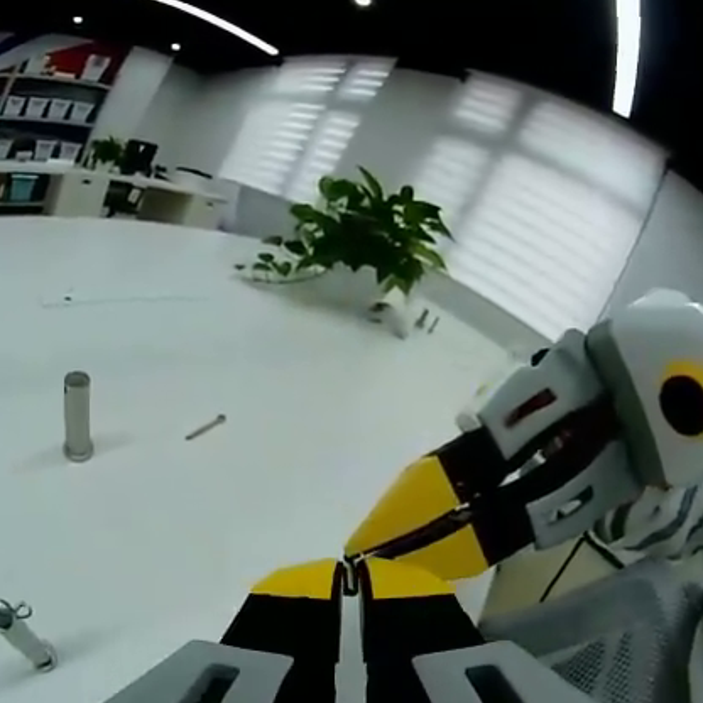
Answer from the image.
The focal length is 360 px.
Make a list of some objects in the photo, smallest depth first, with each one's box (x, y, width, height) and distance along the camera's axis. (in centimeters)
1. green potted plant: [250, 167, 201, 144]; 77.8 cm
2. green potted plant: [90, 137, 35, 32]; 191.2 cm
3. white window blind: [450, 154, 192, 186]; 191.3 cm

